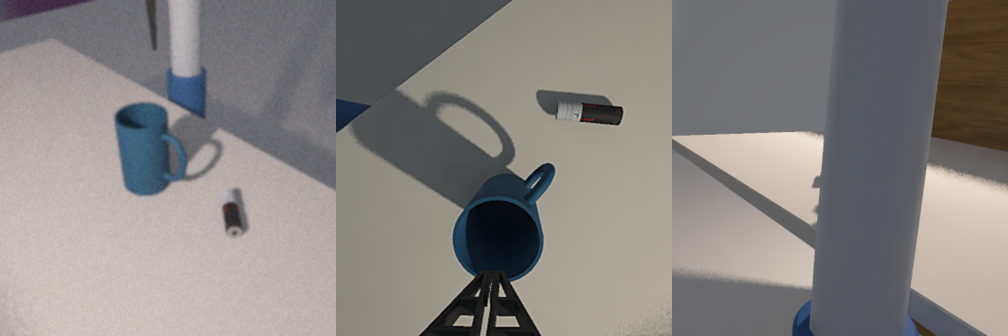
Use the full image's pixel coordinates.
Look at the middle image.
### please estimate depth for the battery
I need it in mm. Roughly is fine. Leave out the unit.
274

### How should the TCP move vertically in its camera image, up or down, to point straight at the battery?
up

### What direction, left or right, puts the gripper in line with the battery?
right

